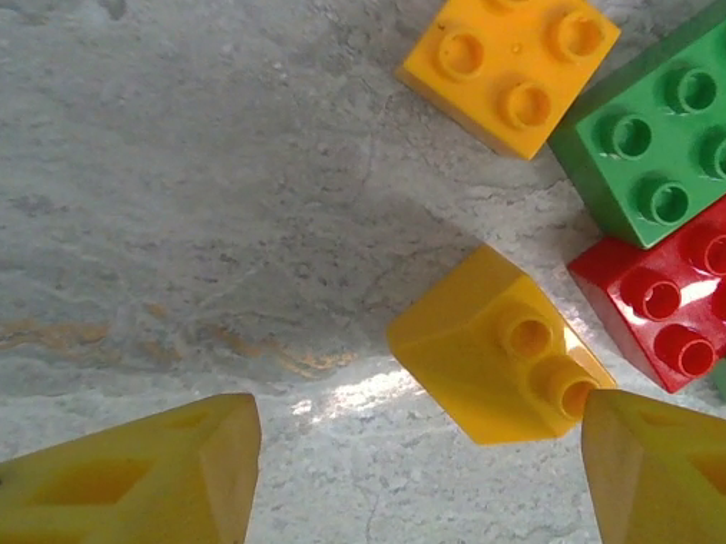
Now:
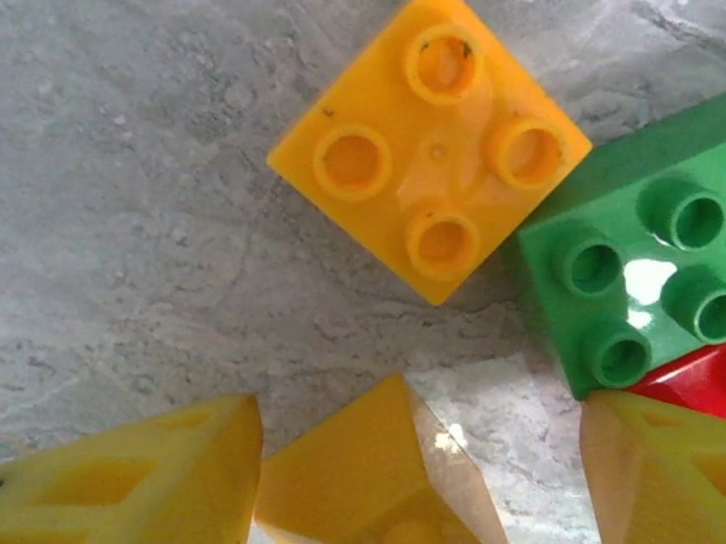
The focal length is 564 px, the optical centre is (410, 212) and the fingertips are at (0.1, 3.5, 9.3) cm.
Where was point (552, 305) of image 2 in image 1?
[607, 170]
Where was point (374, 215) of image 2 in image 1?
[481, 91]
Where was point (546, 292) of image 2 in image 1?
[601, 162]
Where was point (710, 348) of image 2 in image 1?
out of view
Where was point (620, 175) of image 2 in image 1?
[639, 68]
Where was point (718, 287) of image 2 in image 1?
out of view
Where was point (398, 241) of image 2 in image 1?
[499, 107]
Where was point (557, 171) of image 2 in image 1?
[600, 45]
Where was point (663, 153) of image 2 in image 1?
[667, 47]
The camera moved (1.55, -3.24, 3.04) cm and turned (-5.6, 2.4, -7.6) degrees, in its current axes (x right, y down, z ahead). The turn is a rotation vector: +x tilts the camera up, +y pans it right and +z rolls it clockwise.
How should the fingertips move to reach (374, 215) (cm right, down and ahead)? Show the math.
Match in image 1: (481, 91)
Lens distortion: small
Corrected for the turn = (481, 91) rotated by (5.6, -2.4, 7.6) degrees = (478, 42)
Parallax in y = 42 - 215 = -173 px
Pixels from centre = 42 - 212 = -170 px
Depth = (focal length · move down - pixels from centre · move ahead) / parallax = (564 · (-3.24) - (-170) · 3.04) / (-173) = (-1827.36 - (-516.8)) / (-173) = -1310.56 / (-173) = 7.6 cm
Right of the camera = (x - centre x) · depth / focal length = (374 - 410) · 7.6 / 564 = -0.5 cm
Down from the camera = (y - centre y) · depth / focal length = (215 - 212) · 7.6 / 564 = 0.0 cm
From the fingertips = (right, down, depth) - fingertips = (-0.5, 0.0, 7.6) - (0.1, 3.5, 9.3) = (-0.6, -3.5, -1.7) cm
Between the fingers? no
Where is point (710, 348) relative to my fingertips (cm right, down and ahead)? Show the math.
Match in image 1: out of view, so can't triangulate
Estimated depth ≈ 9.1 cm
Right of the camera = (x - centre x) · depth / focal length = (710 - 410) · 9.1 / 564 = 4.8 cm
Down from the camera = (y - centre y) · depth / focal length = (348 - 212) · 9.1 / 564 = 2.2 cm
From the fingertips = (right, down, depth) - fingertips = (4.8, 2.2, 9.1) - (0.1, 3.5, 9.3) = (4.7, -1.3, -0.2) cm
Between the fingers? maybe
